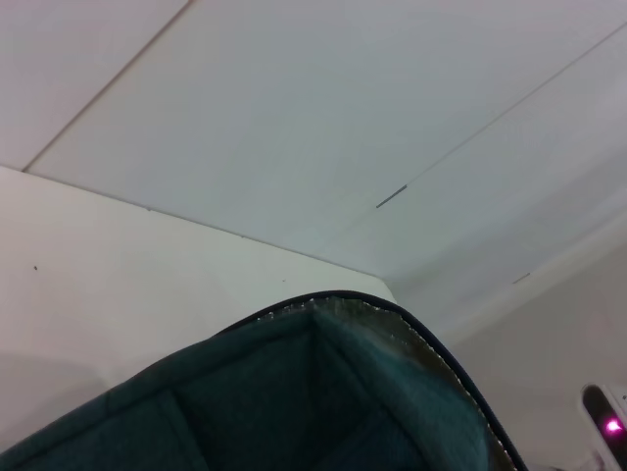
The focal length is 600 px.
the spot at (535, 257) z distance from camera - 47.9 in.
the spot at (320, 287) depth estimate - 27.6 in.
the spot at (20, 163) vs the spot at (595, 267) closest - The spot at (20, 163).
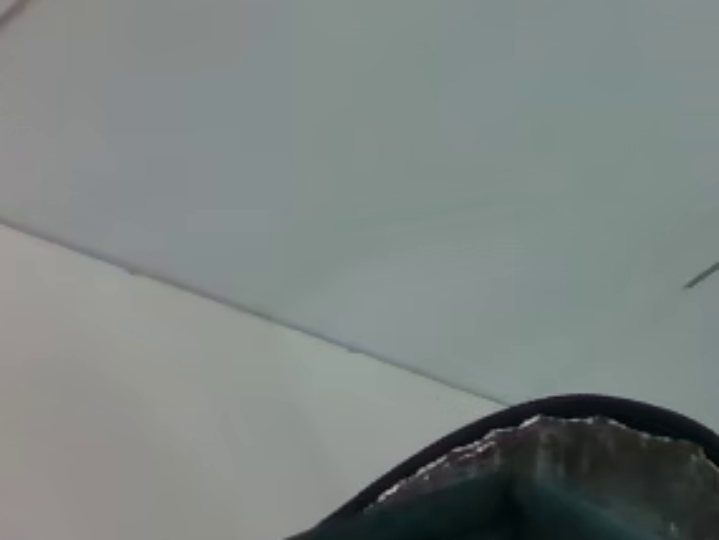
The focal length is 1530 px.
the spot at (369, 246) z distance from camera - 22.6 in.
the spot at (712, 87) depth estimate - 22.4 in.
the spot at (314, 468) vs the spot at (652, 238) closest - The spot at (314, 468).
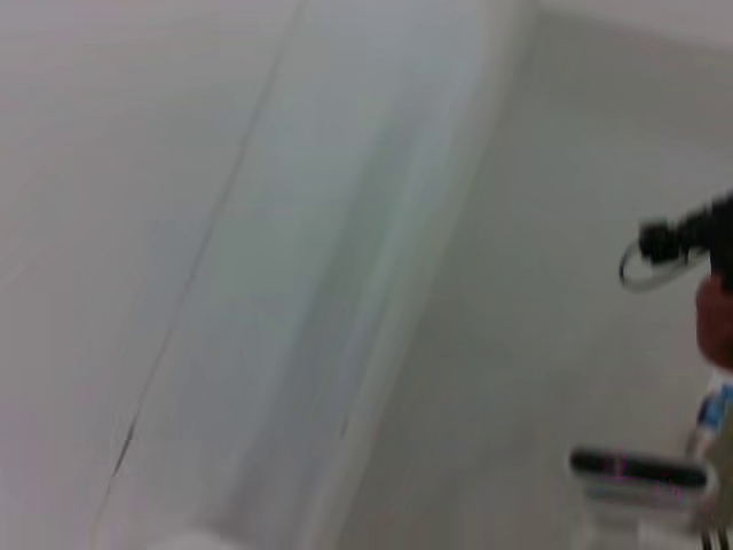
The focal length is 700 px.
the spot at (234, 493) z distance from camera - 37.1 in.
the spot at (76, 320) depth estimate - 20.6 in.
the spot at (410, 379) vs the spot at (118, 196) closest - The spot at (118, 196).
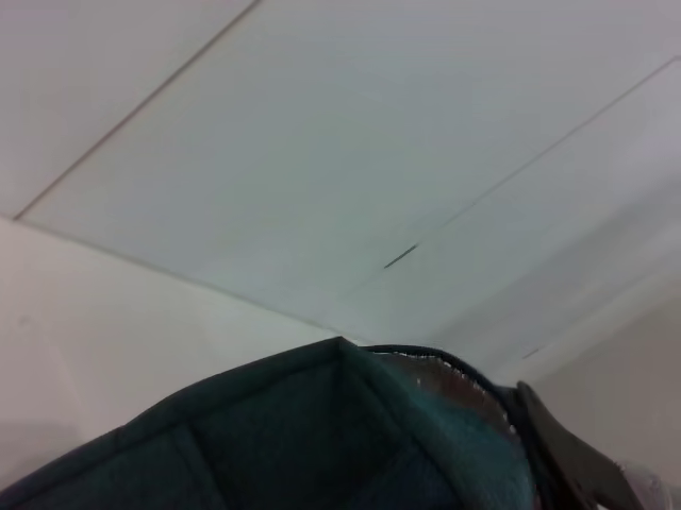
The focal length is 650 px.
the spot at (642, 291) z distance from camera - 52.6 in.
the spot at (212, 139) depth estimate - 17.0 in.
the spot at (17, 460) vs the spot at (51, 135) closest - The spot at (17, 460).
